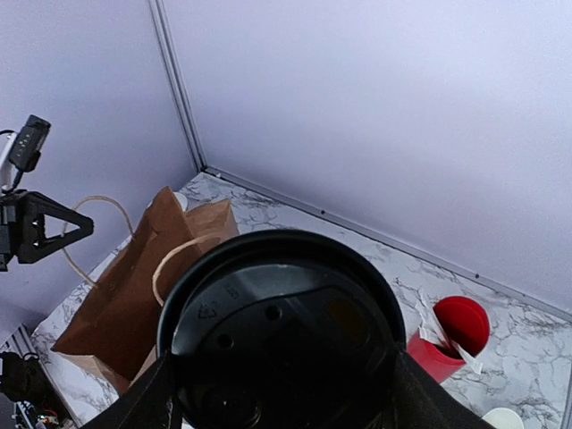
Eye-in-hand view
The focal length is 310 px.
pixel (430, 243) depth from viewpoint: 63.5 cm
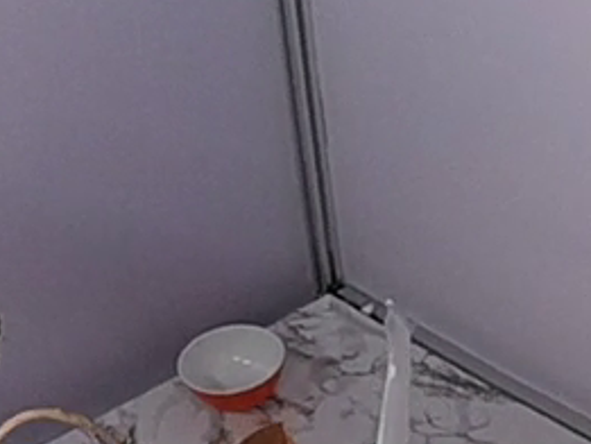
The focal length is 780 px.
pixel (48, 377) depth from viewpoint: 87.3 cm
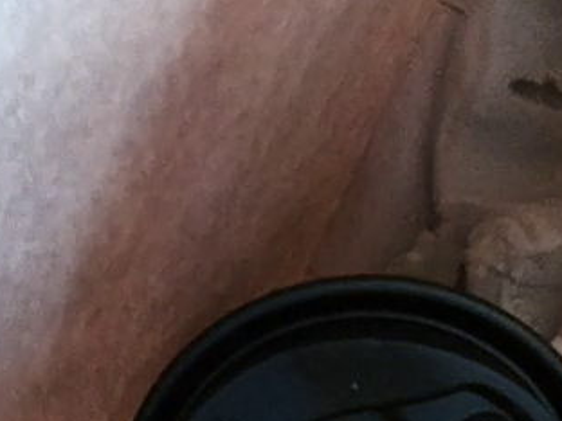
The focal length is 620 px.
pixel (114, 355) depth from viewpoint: 10.4 cm
